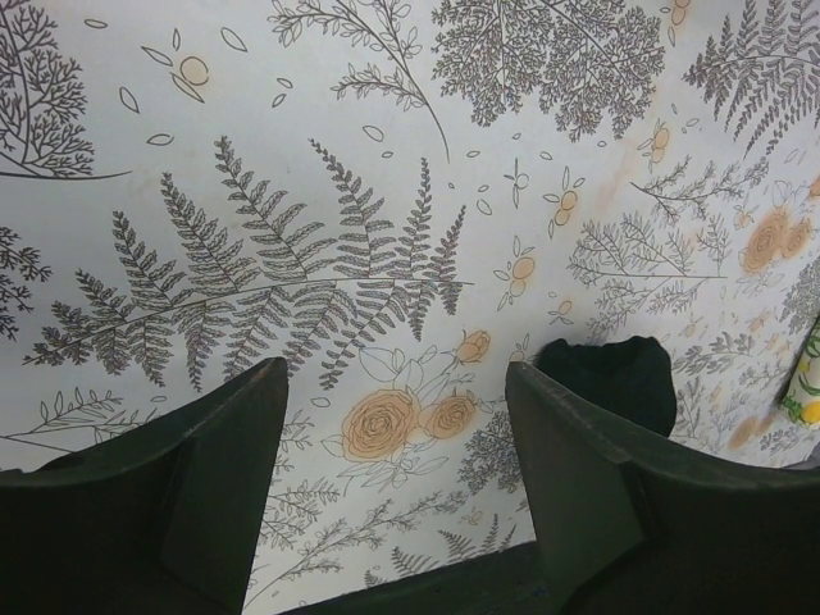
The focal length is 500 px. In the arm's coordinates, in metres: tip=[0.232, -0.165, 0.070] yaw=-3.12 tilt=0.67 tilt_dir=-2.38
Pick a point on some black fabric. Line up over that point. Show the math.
Black fabric: at (624, 377)
Spot straight below the gripper: (325, 305)
Gap right in the image ≈ 0.139 m
Gap up in the image ≈ -0.055 m
Image right, in the arm's axes = (cos(yaw), sin(yaw)) = (cos(-3.12), sin(-3.12)) = (-1.000, -0.022)
Image up, in the arm's axes = (-sin(yaw), cos(yaw)) = (0.022, -1.000)
Move = gap right * image right + gap up * image up = 0.139 * (-1.000, -0.022) + (-0.055) * (0.022, -1.000) = (-0.140, 0.052) m
New position = tip + move = (0.232, -0.165) + (-0.140, 0.052) = (0.092, -0.113) m
Distance to move = sqrt((-0.140)^2 + 0.052^2) = 0.149 m
Lined up before the move (within 0.02 m)? 0.149 >= 0.02, so no
